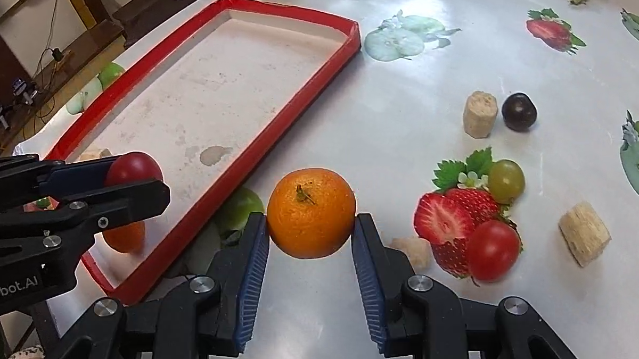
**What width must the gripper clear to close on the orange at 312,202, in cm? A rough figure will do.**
3 centimeters

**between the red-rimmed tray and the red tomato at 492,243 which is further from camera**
the red-rimmed tray

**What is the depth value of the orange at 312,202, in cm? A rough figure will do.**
11 centimeters

